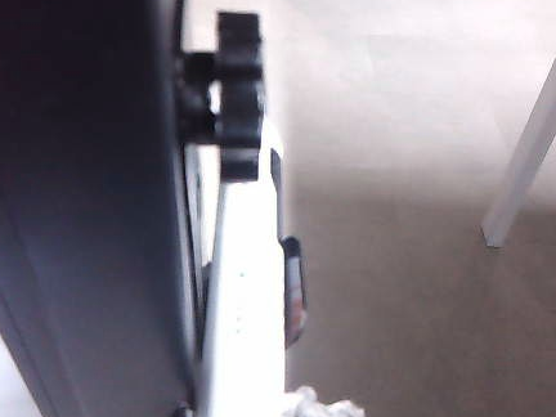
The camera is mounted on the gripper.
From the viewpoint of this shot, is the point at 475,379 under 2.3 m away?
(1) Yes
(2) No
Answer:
1
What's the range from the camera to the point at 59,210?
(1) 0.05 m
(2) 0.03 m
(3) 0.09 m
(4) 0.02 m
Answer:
3
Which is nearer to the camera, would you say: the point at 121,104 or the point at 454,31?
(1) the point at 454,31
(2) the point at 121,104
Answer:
2
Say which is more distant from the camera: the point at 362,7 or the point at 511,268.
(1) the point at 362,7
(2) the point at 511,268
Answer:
1
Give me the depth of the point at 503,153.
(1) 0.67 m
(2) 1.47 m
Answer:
2
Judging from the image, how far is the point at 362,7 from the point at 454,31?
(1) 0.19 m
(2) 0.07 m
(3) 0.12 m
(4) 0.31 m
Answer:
4
